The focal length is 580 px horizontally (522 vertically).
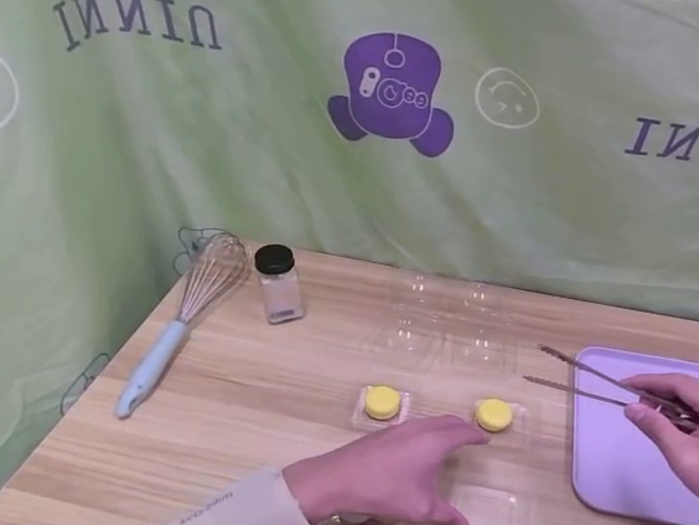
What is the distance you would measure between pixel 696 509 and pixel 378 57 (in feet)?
1.866

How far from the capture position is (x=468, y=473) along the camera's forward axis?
552mm

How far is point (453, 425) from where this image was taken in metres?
0.470

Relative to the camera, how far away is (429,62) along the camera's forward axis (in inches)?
22.67

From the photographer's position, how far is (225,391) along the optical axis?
64.3cm

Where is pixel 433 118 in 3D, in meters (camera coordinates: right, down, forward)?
(0.090, -0.168, 0.611)

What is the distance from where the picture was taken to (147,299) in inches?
32.08

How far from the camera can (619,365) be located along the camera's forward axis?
61.7cm

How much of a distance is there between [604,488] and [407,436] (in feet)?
0.748

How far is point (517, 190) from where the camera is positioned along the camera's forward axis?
0.654 m

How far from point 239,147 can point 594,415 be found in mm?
533

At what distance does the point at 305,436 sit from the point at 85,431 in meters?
0.219

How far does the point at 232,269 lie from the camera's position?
776 mm

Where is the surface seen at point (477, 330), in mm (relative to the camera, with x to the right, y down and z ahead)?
(157, 92, 685)

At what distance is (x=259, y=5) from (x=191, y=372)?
42.7 cm

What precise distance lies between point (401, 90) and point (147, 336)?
0.412 meters

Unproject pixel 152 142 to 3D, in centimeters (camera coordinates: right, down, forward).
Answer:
(-23.7, -16.2, 75.7)

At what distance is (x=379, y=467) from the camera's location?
17.19 inches
